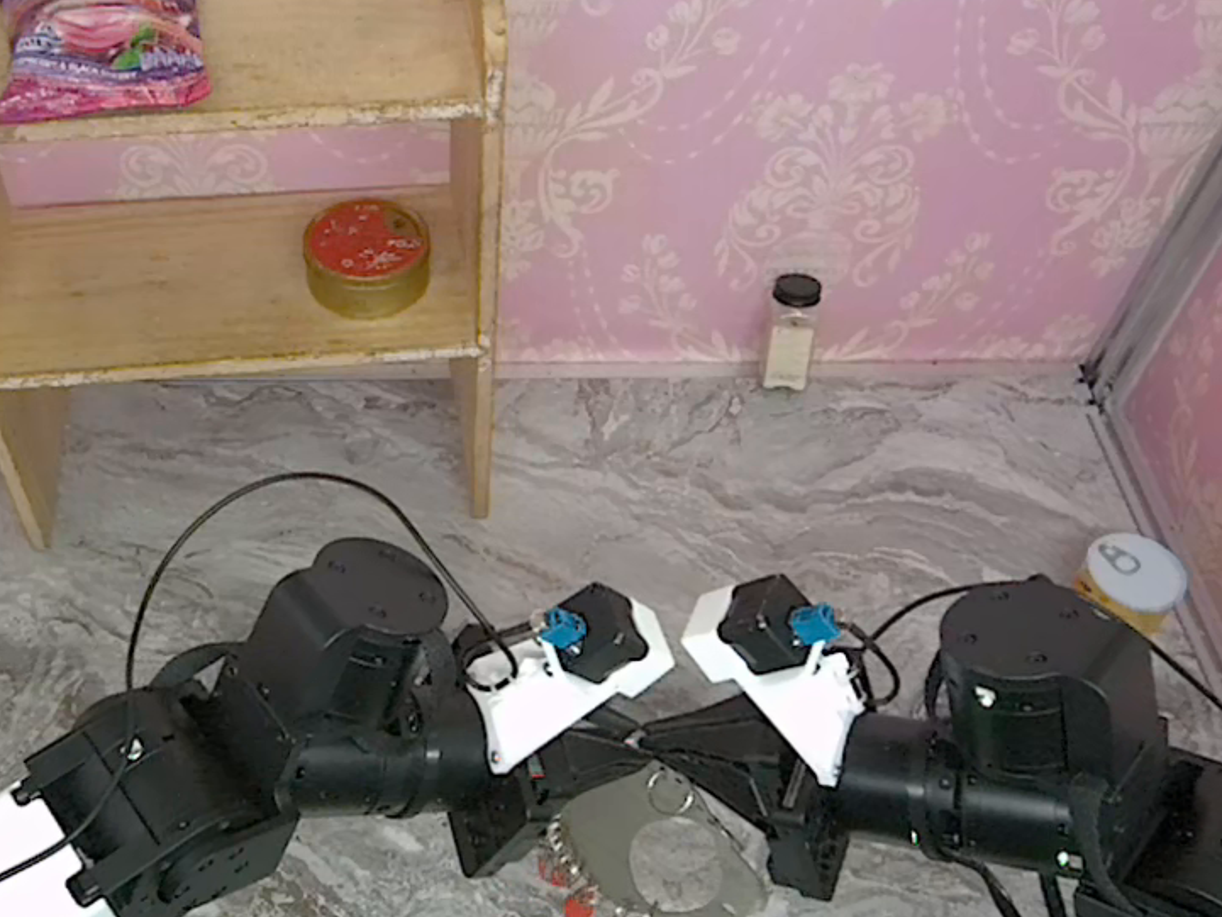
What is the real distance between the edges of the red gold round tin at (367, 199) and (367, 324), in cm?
10.5
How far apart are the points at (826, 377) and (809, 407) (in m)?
0.048
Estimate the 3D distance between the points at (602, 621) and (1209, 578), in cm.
86.0
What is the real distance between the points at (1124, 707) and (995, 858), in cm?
10.1
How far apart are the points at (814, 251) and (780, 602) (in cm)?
73.0
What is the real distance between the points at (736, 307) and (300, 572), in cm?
81.5
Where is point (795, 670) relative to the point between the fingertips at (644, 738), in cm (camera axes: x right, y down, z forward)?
4.4, -5.0, -11.1
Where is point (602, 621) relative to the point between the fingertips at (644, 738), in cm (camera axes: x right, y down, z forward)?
-3.6, -7.0, -11.5
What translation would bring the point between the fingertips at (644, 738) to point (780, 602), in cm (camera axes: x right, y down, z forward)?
3.8, -7.8, -11.0
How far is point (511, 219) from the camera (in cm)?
113.9
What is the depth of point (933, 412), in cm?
120.7
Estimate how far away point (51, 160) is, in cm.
109.0
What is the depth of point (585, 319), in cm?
123.3
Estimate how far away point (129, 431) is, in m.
1.191
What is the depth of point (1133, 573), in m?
1.012
